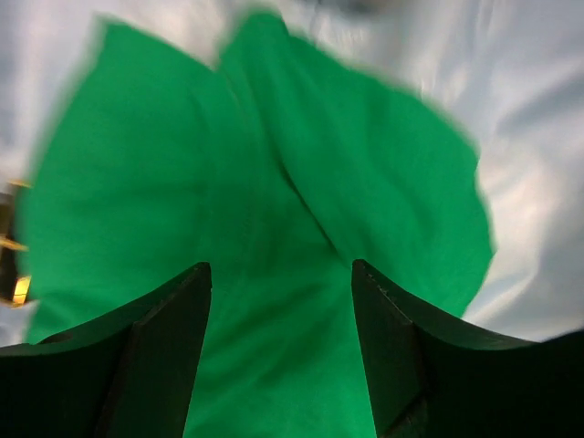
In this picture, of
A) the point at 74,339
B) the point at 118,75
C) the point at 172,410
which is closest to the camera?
the point at 74,339

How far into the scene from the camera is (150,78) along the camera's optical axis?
17.6 cm

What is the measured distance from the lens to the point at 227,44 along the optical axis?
0.587 ft

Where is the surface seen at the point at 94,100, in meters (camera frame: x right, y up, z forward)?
(-0.098, 0.060, 0.176)

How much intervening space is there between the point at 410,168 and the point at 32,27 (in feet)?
0.690

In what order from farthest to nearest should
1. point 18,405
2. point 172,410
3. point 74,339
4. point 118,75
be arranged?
point 118,75 → point 172,410 → point 74,339 → point 18,405

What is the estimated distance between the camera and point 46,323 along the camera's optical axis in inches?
7.76

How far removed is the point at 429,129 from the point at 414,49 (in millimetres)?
45

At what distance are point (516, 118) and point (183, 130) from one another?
18.5 centimetres

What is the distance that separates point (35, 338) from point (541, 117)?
1.025ft

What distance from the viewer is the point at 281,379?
0.620ft

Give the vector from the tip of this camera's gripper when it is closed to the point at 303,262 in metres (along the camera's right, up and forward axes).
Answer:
(0.010, -0.003, 0.044)

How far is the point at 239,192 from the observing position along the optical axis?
18.7 centimetres

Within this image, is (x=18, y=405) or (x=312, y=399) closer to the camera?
(x=18, y=405)

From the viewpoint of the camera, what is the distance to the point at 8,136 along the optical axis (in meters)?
0.198

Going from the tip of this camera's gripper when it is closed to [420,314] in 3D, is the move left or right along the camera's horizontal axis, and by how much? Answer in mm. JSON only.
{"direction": "right", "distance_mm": 36}

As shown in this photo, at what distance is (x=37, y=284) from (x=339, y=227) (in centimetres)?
16.4

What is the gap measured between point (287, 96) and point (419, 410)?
151 millimetres

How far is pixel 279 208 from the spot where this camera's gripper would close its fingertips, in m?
0.049

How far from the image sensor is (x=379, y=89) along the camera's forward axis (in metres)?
0.184

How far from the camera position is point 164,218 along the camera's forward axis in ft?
0.612

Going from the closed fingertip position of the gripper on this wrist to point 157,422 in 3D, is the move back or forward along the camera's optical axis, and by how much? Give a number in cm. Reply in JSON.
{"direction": "back", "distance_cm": 5.9}

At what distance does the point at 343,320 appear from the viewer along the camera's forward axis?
190 millimetres

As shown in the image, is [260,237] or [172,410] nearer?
[172,410]

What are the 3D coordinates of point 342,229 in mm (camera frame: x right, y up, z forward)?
(26, -4, 190)

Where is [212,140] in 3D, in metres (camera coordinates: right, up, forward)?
(-0.041, 0.041, 0.183)
